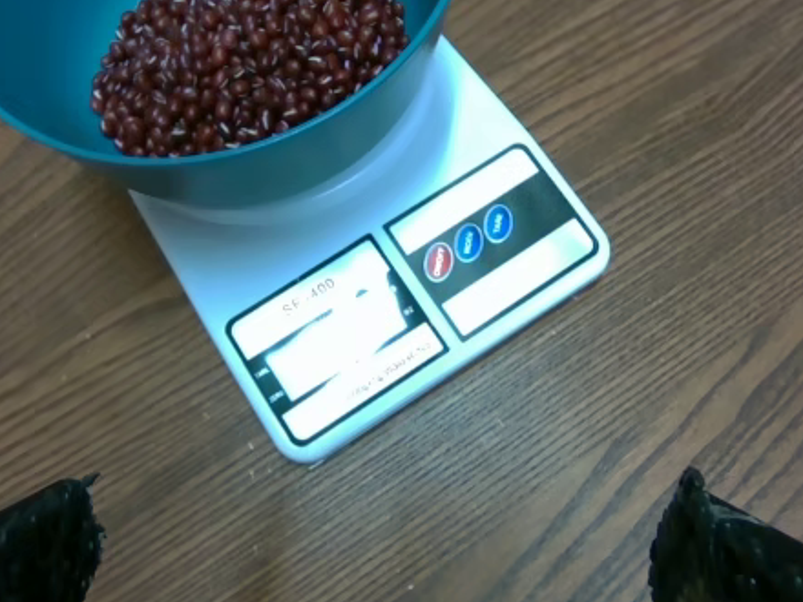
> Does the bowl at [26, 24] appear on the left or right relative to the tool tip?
Left.
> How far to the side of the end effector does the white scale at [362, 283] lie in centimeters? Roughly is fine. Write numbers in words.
Left: one centimetre.
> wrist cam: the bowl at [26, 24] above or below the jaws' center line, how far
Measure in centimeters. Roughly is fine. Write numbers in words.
Up: seven centimetres.
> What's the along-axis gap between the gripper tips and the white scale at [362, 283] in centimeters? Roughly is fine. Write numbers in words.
Fourteen centimetres.
